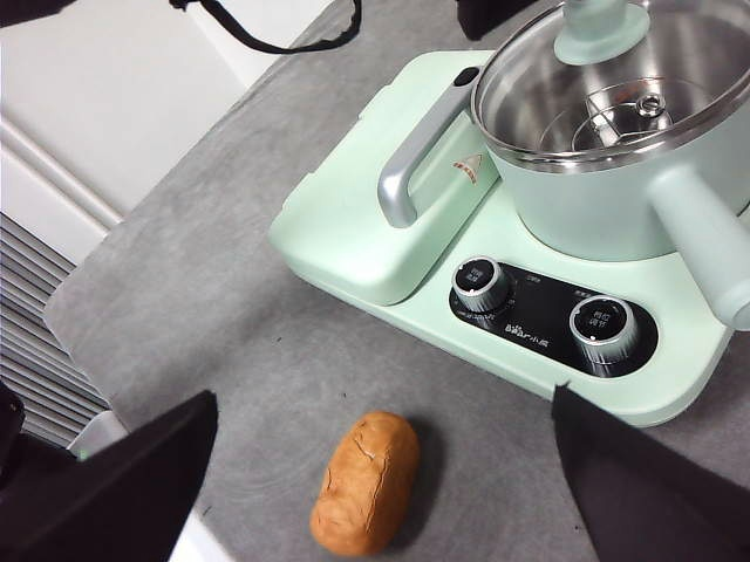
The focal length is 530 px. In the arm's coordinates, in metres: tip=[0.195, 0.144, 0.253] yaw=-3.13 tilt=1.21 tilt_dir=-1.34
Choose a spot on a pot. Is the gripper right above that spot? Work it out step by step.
Pot: at (649, 73)
Where the gripper would land: below the picture
Error right in the picture ~ 0.120 m
Error up in the picture ~ 0.232 m
Picture right, in the arm's axes = (cos(yaw), sin(yaw)) = (cos(-3.13), sin(-3.13)) = (-1.000, -0.012)
Picture up, in the arm's axes = (-sin(yaw), cos(yaw)) = (0.012, -1.000)
Move = error right * picture right + error up * picture up = 0.120 * (-1.000, -0.012) + 0.232 * (0.012, -1.000) = (-0.117, -0.233) m
New position = tip + move = (0.195, 0.144) + (-0.117, -0.233) = (0.078, -0.089) m
Length of the move = sqrt((-0.117)**2 + (-0.233)**2) = 0.261 m
Lined up (within 0.02 m)? 0.261 >= 0.02, so no
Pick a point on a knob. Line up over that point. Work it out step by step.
Knob: at (602, 321)
Where the gripper would land: below the picture
Error right in the picture ~ 0.049 m
Error up in the picture ~ 0.120 m
Picture right, in the arm's axes = (cos(yaw), sin(yaw)) = (cos(-3.13), sin(-3.13)) = (-1.000, -0.012)
Picture up, in the arm's axes = (-sin(yaw), cos(yaw)) = (0.012, -1.000)
Move = error right * picture right + error up * picture up = 0.049 * (-1.000, -0.012) + 0.120 * (0.012, -1.000) = (-0.048, -0.121) m
New position = tip + move = (0.195, 0.144) + (-0.048, -0.121) = (0.147, 0.023) m
Length of the move = sqrt((-0.048)**2 + (-0.121)**2) = 0.130 m
Already lined up (within 0.02 m)? 0.130 >= 0.02, so no
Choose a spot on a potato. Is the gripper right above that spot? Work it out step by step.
Potato: at (358, 514)
Where the gripper would land: below the picture
Error right in the picture ~ -0.117 m
Error up in the picture ~ 0.057 m
Picture right, in the arm's axes = (cos(yaw), sin(yaw)) = (cos(-3.13), sin(-3.13)) = (-1.000, -0.012)
Picture up, in the arm's axes = (-sin(yaw), cos(yaw)) = (0.012, -1.000)
Move = error right * picture right + error up * picture up = -0.117 * (-1.000, -0.012) + 0.057 * (0.012, -1.000) = (0.118, -0.056) m
New position = tip + move = (0.195, 0.144) + (0.118, -0.056) = (0.313, 0.088) m
Length of the move = sqrt(0.118**2 + (-0.056)**2) = 0.131 m
Lined up (within 0.02 m)? 0.131 >= 0.02, so no
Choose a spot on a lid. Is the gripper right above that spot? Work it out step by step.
Lid: at (553, 116)
Where the gripper would land: below the picture
Error right in the picture ~ 0.065 m
Error up in the picture ~ 0.245 m
Picture right, in the arm's axes = (cos(yaw), sin(yaw)) = (cos(-3.13), sin(-3.13)) = (-1.000, -0.012)
Picture up, in the arm's axes = (-sin(yaw), cos(yaw)) = (0.012, -1.000)
Move = error right * picture right + error up * picture up = 0.065 * (-1.000, -0.012) + 0.245 * (0.012, -1.000) = (-0.062, -0.246) m
New position = tip + move = (0.195, 0.144) + (-0.062, -0.246) = (0.133, -0.102) m
Length of the move = sqrt((-0.062)**2 + (-0.246)**2) = 0.254 m
Lined up (within 0.02 m)? 0.254 >= 0.02, so no
